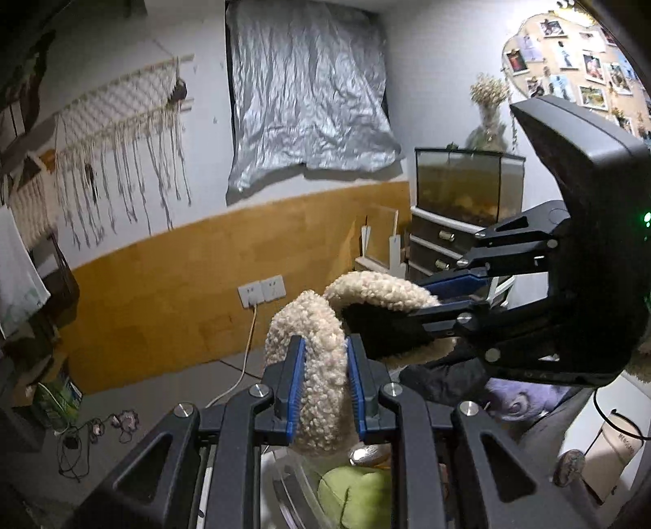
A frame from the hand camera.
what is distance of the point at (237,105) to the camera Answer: About 62.7 cm.
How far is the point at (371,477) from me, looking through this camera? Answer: About 18.2 cm.
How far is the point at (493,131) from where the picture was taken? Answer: About 46.1 cm.
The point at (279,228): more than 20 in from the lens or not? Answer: Yes.
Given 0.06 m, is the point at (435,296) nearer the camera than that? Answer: No.
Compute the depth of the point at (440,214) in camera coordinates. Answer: About 66.4 cm.
